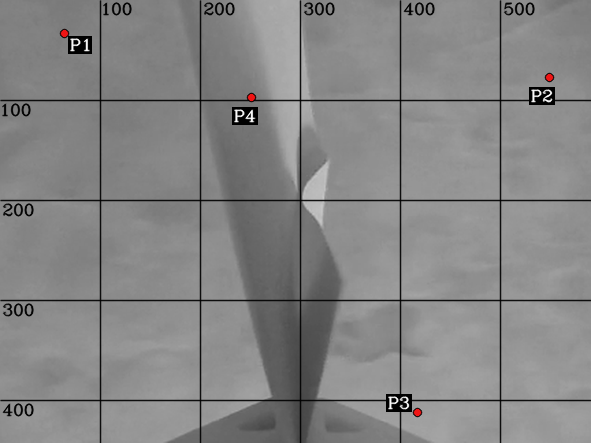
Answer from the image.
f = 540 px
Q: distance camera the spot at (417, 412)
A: Roughly 26 cm.
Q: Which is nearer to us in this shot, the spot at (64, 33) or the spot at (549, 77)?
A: The spot at (64, 33).
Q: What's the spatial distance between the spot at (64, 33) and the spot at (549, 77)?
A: Roughly 23 cm.
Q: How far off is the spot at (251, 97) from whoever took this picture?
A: Roughly 24 cm.
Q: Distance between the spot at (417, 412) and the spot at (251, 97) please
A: Roughly 17 cm.
